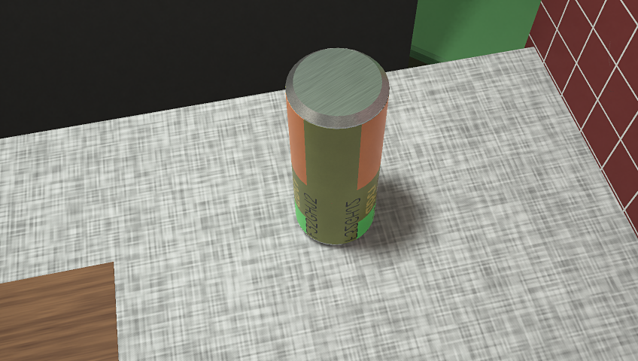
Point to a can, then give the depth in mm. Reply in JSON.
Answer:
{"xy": [336, 141], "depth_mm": 326}

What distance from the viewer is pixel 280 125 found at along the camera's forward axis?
48.0cm

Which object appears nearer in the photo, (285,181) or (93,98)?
(285,181)

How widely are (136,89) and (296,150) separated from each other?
595mm

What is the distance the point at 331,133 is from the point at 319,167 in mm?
33

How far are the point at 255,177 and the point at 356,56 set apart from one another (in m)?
0.150

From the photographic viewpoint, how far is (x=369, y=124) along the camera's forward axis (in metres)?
0.322

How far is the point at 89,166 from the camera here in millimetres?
463

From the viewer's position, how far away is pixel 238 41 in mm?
855

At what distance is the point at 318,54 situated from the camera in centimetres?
33.7

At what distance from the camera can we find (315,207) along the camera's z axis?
0.387 m

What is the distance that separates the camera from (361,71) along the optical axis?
1.083 feet

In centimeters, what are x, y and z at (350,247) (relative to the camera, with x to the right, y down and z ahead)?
(2.0, 4.4, 42.6)

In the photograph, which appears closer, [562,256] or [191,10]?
[562,256]

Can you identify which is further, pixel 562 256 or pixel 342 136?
pixel 562 256

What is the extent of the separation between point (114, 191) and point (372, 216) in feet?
0.589

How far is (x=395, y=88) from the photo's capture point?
19.62 inches

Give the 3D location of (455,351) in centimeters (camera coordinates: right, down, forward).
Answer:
(8.2, 10.2, 38.8)
